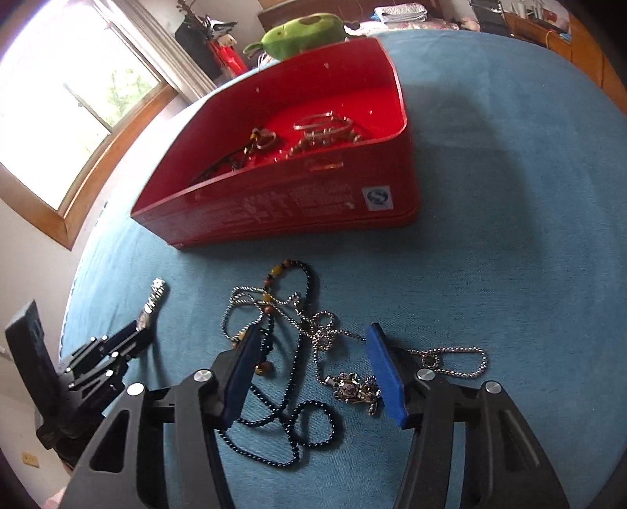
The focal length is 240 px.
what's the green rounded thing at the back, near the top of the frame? It looks like a green toy or figure shaped like an animal.
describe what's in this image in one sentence A gripper's black fingers are over tangled necklaces on a blue surface, with an open red container of jewelry behind them and a window at the upper left.
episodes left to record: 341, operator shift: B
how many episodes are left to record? 341 episodes
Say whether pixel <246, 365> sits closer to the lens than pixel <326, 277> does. yes
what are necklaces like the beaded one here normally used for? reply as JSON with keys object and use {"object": "necklace", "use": "worn around the neck as jewelry"}
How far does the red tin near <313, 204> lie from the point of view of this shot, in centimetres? 13.7 cm
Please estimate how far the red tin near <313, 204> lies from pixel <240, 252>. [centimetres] 8.5 cm
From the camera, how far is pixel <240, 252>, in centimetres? 19.3 cm
